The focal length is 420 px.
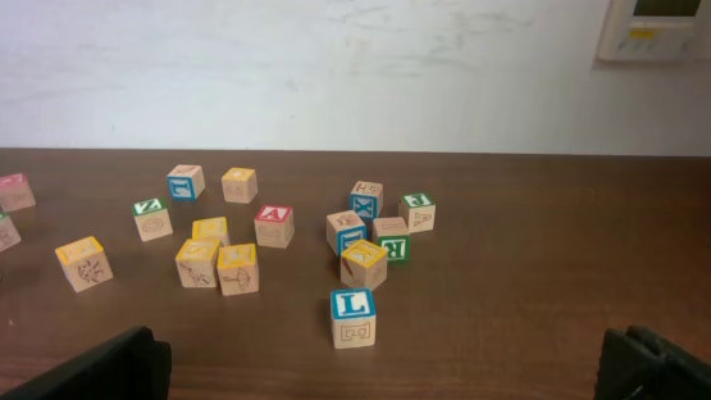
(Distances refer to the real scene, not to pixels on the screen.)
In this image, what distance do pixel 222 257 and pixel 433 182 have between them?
296 mm

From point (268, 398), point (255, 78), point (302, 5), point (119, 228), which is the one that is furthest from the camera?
point (255, 78)

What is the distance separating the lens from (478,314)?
1.108 ft

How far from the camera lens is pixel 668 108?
1.959 ft

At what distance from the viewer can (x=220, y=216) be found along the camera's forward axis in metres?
0.47

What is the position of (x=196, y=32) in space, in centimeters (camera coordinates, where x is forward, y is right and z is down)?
(55.3, -21.1, -22.2)

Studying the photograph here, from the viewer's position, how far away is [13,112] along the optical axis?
23.89 inches

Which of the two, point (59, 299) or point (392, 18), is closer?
point (59, 299)

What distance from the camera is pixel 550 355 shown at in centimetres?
30.2

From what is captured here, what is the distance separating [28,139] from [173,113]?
23.0cm

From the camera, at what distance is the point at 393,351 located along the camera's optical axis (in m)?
0.30

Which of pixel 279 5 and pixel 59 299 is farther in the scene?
pixel 279 5

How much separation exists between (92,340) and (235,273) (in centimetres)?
11.2

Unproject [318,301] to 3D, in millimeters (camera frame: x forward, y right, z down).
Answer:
(351, -31, 86)

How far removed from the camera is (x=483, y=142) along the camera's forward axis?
24.68 inches

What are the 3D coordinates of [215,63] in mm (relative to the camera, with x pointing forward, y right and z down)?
(573, -192, -188)

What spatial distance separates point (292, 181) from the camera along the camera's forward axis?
545 mm

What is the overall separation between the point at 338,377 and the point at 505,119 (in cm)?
46.5

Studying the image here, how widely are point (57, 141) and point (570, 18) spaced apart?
0.76 metres

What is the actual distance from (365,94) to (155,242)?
1.106 ft

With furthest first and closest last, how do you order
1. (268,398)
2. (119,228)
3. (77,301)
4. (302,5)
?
(302,5) → (119,228) → (77,301) → (268,398)

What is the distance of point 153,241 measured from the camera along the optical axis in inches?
16.72

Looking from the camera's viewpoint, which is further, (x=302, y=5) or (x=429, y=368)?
(x=302, y=5)
